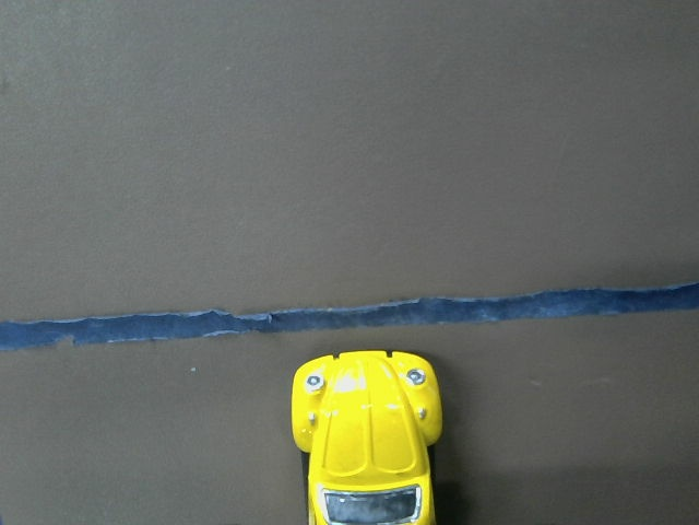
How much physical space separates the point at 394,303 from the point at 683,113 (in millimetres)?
108

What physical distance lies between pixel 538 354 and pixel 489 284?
31mm

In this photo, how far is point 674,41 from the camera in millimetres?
152

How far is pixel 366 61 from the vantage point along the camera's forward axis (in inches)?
6.04

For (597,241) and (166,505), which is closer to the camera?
(597,241)

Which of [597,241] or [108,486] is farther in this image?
[108,486]

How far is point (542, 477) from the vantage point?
187 millimetres

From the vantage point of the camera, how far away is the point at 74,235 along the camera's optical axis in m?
0.165

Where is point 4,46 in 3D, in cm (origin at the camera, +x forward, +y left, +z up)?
(15.1, 10.4, 6.6)

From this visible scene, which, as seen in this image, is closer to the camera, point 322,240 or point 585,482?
point 322,240

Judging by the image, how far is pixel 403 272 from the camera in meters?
0.169

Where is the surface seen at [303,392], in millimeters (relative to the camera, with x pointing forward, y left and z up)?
(160, 15, -40)

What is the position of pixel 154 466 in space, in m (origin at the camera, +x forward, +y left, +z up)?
(0.185, 0.071, -0.073)

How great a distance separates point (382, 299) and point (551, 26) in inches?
3.85

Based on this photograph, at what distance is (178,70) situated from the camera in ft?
0.504

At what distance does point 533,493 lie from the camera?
0.189 metres

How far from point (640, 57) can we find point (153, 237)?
16.2cm

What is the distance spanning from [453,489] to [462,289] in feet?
0.253

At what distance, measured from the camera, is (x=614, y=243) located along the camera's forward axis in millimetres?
167

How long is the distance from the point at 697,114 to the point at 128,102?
0.176 m

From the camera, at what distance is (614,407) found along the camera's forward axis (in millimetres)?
181
